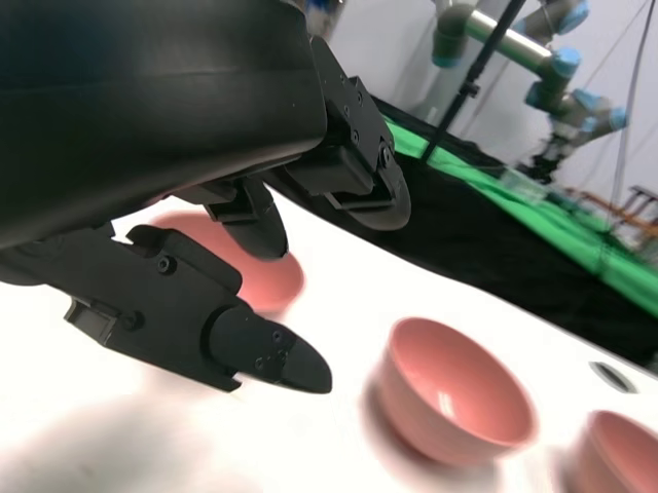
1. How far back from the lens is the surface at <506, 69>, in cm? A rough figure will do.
about 172 cm
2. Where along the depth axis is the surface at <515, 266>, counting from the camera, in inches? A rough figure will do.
about 37 in
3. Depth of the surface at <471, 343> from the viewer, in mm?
about 349 mm
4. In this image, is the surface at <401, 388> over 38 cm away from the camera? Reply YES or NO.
NO
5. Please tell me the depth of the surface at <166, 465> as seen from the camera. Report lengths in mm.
about 205 mm
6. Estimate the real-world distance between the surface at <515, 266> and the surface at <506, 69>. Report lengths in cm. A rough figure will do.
about 116 cm
